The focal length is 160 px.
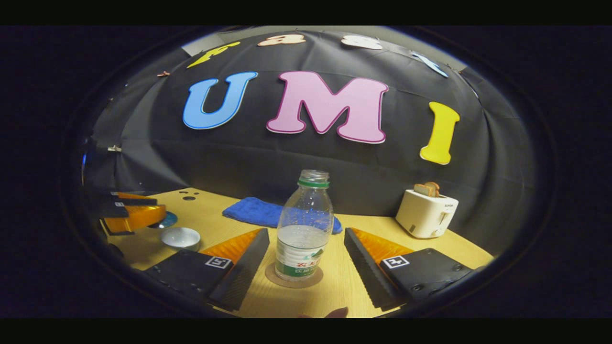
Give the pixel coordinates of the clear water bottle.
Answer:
(305, 229)

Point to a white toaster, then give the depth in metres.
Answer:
(426, 212), 0.391 metres

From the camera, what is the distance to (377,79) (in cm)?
43.4

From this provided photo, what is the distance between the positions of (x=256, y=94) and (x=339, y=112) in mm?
324

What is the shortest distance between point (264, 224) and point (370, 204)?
41.3 centimetres

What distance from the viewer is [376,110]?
0.473 m

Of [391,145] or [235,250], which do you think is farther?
[391,145]

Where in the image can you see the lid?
(169, 220)

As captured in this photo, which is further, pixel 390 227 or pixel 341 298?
pixel 390 227

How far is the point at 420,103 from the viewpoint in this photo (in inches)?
17.17

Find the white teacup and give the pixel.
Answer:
(180, 237)

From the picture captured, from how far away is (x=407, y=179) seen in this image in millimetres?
537

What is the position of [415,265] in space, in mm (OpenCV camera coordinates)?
(67, 53, 63)

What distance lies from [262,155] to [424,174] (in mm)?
676

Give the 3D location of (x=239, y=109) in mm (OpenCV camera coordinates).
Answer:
(-244, -343, 513)

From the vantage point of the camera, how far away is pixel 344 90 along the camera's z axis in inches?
18.33

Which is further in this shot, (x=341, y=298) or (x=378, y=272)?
(x=341, y=298)

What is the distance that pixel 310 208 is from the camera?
17.1cm

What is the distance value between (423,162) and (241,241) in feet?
2.291

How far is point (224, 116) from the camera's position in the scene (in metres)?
0.518

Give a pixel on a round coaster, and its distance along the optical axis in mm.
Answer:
(276, 280), 213 mm

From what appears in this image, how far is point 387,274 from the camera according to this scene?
0.065 meters
